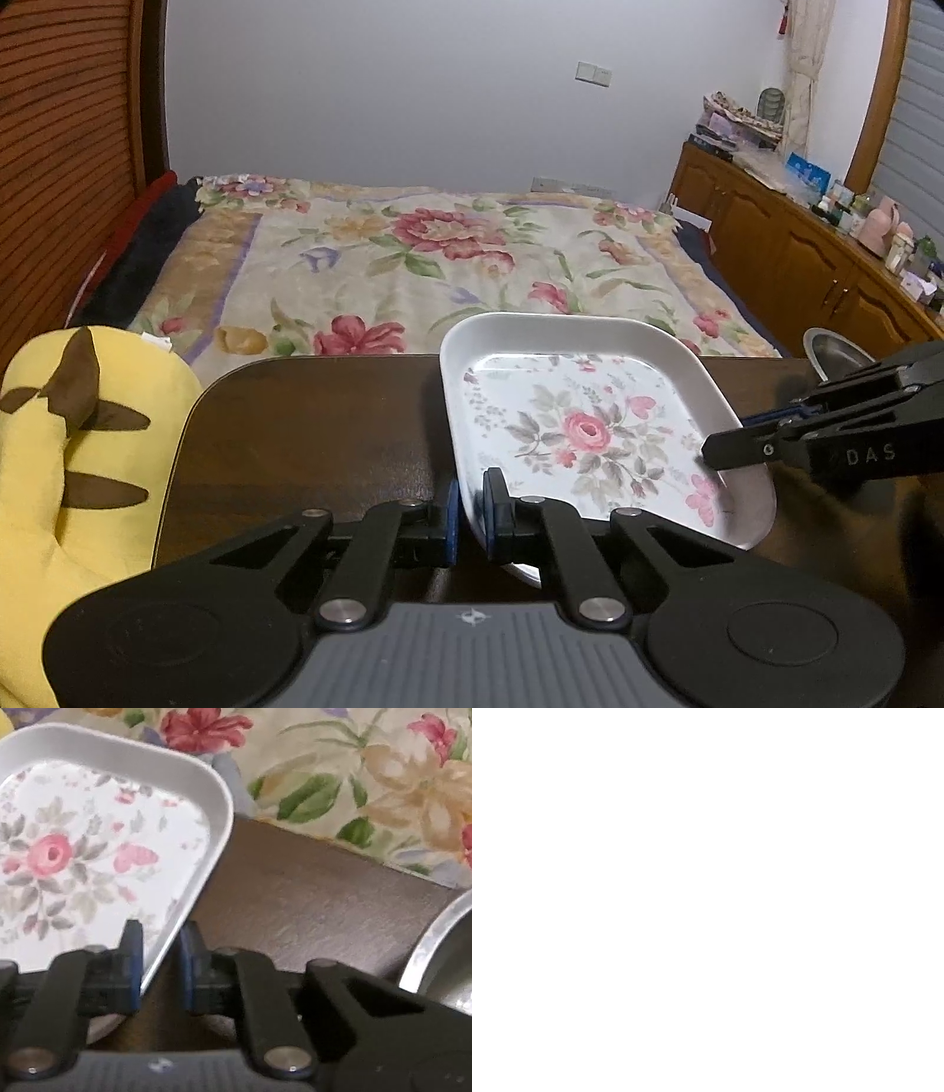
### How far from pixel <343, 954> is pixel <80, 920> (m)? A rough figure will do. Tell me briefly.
From pixel <80, 920> to pixel <343, 954> it is 0.10 meters.

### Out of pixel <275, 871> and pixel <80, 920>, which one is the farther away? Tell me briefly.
When pixel <275, 871> and pixel <80, 920> are compared by camera distance, the farther is pixel <275, 871>.

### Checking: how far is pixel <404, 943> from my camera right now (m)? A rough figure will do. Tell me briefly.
Pixel <404, 943> lies at roughly 0.17 meters from the camera.

